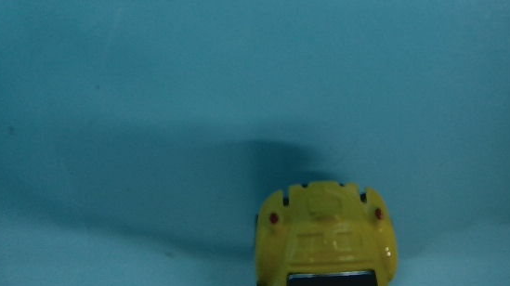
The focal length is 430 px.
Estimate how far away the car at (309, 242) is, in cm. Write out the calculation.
Actual size ≈ 4.3 cm
Opposite edges: (255, 242), (396, 242)
Size in the image = 396 - 255 = 141 px
Depth = focal length × actual size / size in the image = 430 × 4.3 / 141 = 13.1 cm
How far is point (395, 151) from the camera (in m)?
0.17
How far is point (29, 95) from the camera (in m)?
0.16
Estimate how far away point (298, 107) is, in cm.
15.9
